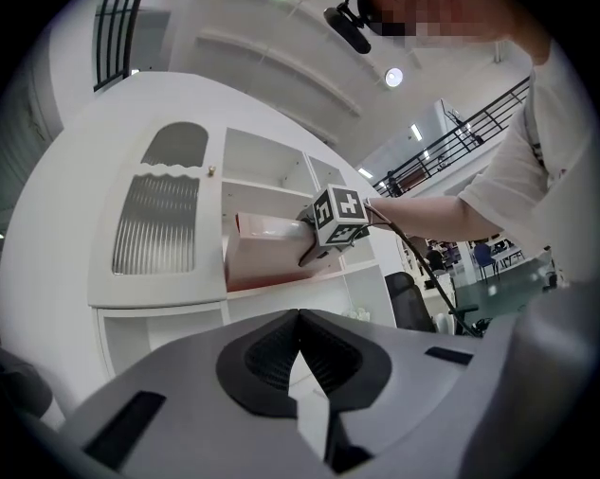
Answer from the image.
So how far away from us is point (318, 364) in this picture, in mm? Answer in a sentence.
Seen from the camera, point (318, 364) lies at a depth of 82 mm.

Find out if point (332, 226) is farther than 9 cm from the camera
yes

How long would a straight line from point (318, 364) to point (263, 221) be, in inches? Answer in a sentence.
The direct distance between point (318, 364) and point (263, 221) works out to 8.5 in.

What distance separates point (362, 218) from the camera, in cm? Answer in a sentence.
Looking through the camera, point (362, 218) is about 21.2 cm away.

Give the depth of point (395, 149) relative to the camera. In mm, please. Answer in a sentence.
Measured from the camera, point (395, 149) is 4364 mm away.

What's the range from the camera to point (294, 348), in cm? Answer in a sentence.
Along the camera's viewing axis, point (294, 348) is 9.7 cm out.

